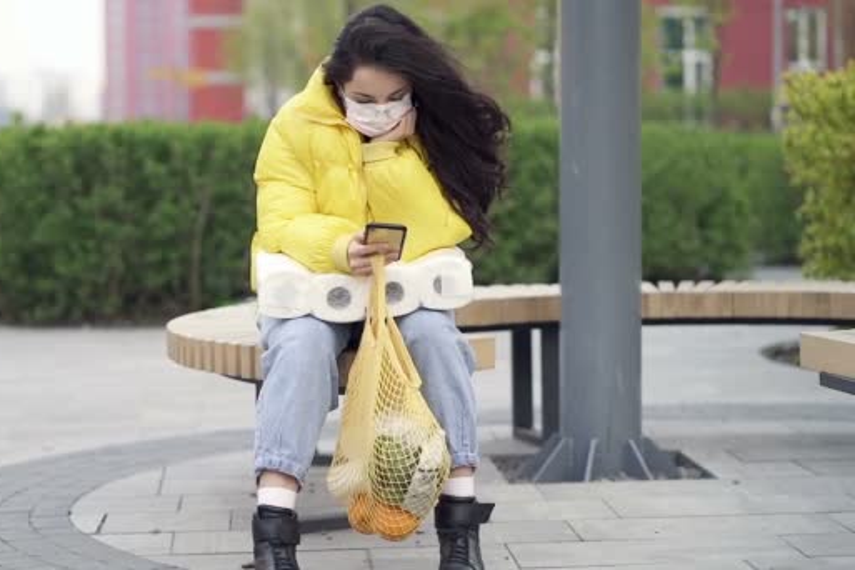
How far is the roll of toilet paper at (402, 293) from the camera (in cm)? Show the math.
Opposite edges: (395, 262), (407, 314)
True size ≈ 14.1 cm
Size in pixels = √((407 - 395)² + (314 - 262)²) = 53 px
Focal length ≈ 1770 px
Distance from the camera = focal length × true size / size in pixels = 1770 × 14.1 / 53 = 470.9 cm
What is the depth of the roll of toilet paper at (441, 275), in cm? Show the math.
Opposite edges: (445, 249), (445, 310)
True size ≈ 16.5 cm
Size in pixels = 310 - 249 = 61 px
Distance from the camera = focal length × true size / size in pixels = 1770 × 16.5 / 61 = 478.8 cm
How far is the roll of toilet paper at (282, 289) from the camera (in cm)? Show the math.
Opposite edges: (282, 254), (282, 318)
True size ≈ 17.0 cm
Size in pixels = 318 - 254 = 64 px
Distance from the camera = focal length × true size / size in pixels = 1770 × 17.0 / 64 = 470.2 cm
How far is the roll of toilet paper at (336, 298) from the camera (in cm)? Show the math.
Opposite edges: (311, 296), (368, 296)
True size ≈ 15.2 cm
Size in pixels = 368 - 311 = 57 px
Distance from the camera = focal length × true size / size in pixels = 1770 × 15.2 / 57 = 472.0 cm
